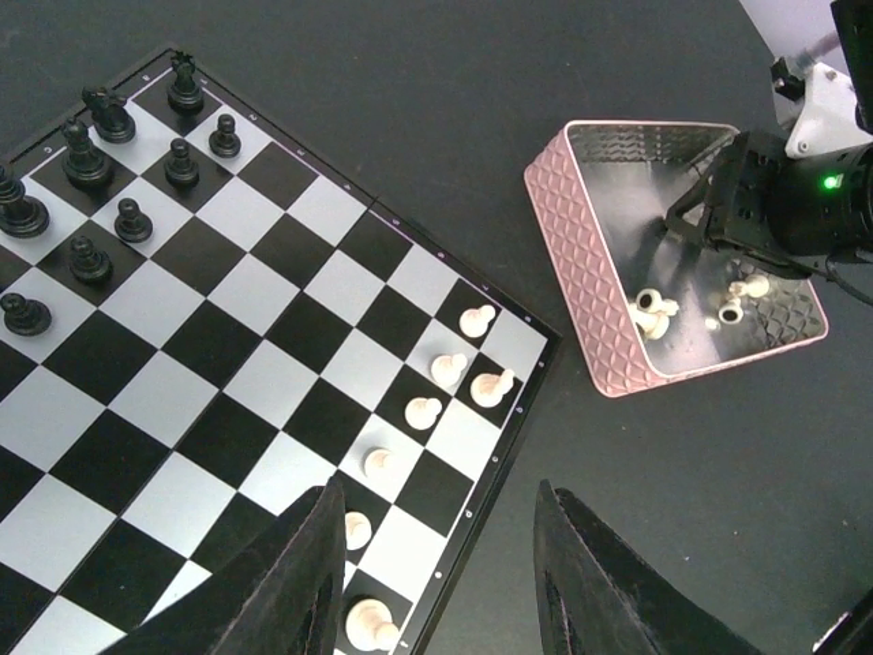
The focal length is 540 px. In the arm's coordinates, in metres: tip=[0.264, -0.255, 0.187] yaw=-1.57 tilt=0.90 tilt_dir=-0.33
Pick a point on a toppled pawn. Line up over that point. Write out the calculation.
Toppled pawn: pixel (25, 317)
Where the gripper would land: (304, 534)
Error right in the image ~ -0.122 m
Error up in the image ~ 0.079 m
Image right, in the arm's axes = (cos(yaw), sin(yaw)) = (cos(-1.57), sin(-1.57)) = (0.001, -1.000)
Image up, in the arm's axes = (-sin(yaw), cos(yaw)) = (1.000, 0.001)
Move = error right * image right + error up * image up = -0.122 * (0.001, -1.000) + 0.079 * (1.000, 0.001) = (0.079, 0.122) m
Goal = tip + move = (0.264, -0.255) + (0.079, 0.122) = (0.343, -0.133) m
Distance to move = sqrt(0.079**2 + 0.122**2) = 0.145 m
Lined up to begin with (within 0.02 m)? 0.145 >= 0.02, so no
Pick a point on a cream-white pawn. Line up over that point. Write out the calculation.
Cream-white pawn: pixel (474, 321)
Where the gripper would land: (304, 534)
Error right in the image ~ 0.077 m
Error up in the image ~ 0.111 m
Image right, in the arm's axes = (cos(yaw), sin(yaw)) = (cos(-1.57), sin(-1.57)) = (0.001, -1.000)
Image up, in the arm's axes = (-sin(yaw), cos(yaw)) = (1.000, 0.001)
Move = error right * image right + error up * image up = 0.077 * (0.001, -1.000) + 0.111 * (1.000, 0.001) = (0.111, -0.077) m
Goal = tip + move = (0.264, -0.255) + (0.111, -0.077) = (0.375, -0.332) m
Distance to move = sqrt(0.111**2 + (-0.077)**2) = 0.135 m
Lined up to begin with (within 0.02 m)? 0.135 >= 0.02, so no
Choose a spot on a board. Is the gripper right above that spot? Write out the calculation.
Board: pixel (255, 344)
Where the gripper would land: (304, 534)
Error right in the image ~ -0.032 m
Error up in the image ~ 0.084 m
Image right, in the arm's axes = (cos(yaw), sin(yaw)) = (cos(-1.57), sin(-1.57)) = (0.001, -1.000)
Image up, in the arm's axes = (-sin(yaw), cos(yaw)) = (1.000, 0.001)
Move = error right * image right + error up * image up = -0.032 * (0.001, -1.000) + 0.084 * (1.000, 0.001) = (0.084, 0.032) m
Goal = tip + move = (0.264, -0.255) + (0.084, 0.032) = (0.348, -0.223) m
Distance to move = sqrt(0.084**2 + 0.032**2) = 0.090 m
Lined up (within 0.02 m)? 0.090 >= 0.02, so no
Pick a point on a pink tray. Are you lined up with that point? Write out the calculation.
Pink tray: pixel (604, 183)
Where the gripper would land: (304, 534)
Error right in the image ~ 0.192 m
Error up in the image ~ 0.247 m
Image right, in the arm's axes = (cos(yaw), sin(yaw)) = (cos(-1.57), sin(-1.57)) = (0.001, -1.000)
Image up, in the arm's axes = (-sin(yaw), cos(yaw)) = (1.000, 0.001)
Move = error right * image right + error up * image up = 0.192 * (0.001, -1.000) + 0.247 * (1.000, 0.001) = (0.247, -0.192) m
Goal = tip + move = (0.264, -0.255) + (0.247, -0.192) = (0.511, -0.447) m
Distance to move = sqrt(0.247**2 + (-0.192)**2) = 0.313 m
Lined up (within 0.02 m)? 0.313 >= 0.02, so no
